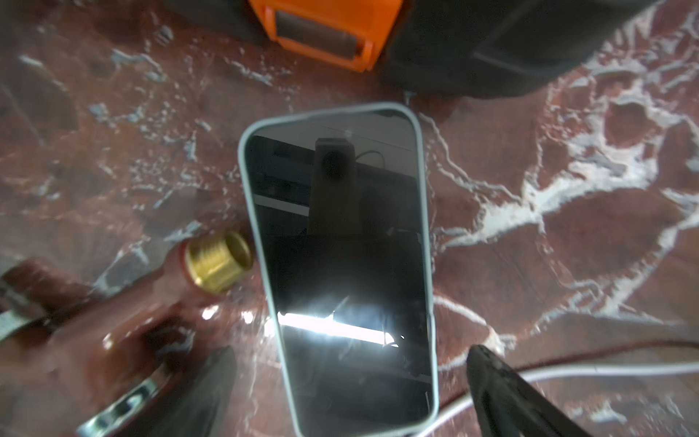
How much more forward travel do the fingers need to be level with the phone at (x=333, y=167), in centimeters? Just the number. 3.7
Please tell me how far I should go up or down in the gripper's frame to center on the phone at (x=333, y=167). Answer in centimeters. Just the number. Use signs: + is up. 5.9
